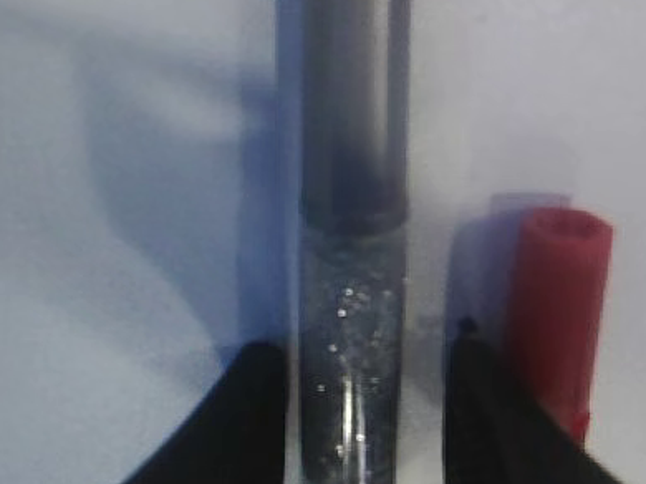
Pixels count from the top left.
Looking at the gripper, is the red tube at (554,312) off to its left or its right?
Right.

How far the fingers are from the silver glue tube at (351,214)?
1.5 in.

